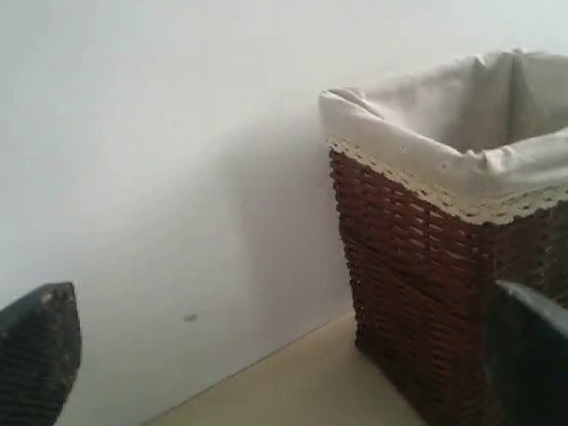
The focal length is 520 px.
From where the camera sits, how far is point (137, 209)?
0.554 metres

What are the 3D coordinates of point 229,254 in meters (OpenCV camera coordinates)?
(-0.067, 0.051, 0.641)

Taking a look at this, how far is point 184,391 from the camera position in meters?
0.693

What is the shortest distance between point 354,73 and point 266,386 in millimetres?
425

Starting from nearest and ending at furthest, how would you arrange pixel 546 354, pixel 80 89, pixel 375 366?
pixel 546 354 → pixel 80 89 → pixel 375 366

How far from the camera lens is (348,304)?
31.53 inches

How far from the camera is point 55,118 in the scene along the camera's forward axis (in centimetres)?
47.6

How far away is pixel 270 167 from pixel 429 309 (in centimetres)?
24.2

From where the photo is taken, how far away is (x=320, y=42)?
1.935 feet

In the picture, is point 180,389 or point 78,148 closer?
point 78,148

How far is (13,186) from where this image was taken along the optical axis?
0.481 m

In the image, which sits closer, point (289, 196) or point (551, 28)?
point (289, 196)

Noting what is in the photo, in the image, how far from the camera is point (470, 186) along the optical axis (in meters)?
0.404

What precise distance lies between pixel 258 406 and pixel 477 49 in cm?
57.2

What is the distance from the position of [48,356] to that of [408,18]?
0.637 m

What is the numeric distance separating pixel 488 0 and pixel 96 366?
0.692 metres

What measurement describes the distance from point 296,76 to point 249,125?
8.0 centimetres

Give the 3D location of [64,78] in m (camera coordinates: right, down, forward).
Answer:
(-0.200, -0.123, 0.466)

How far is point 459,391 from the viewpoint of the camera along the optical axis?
532mm

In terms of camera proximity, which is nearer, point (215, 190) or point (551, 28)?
point (215, 190)

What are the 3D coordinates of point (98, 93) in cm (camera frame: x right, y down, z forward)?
(-17.7, -11.3, 48.6)

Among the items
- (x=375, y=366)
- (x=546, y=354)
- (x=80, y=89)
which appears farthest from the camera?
(x=375, y=366)

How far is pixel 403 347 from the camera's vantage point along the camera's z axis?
59.5 cm
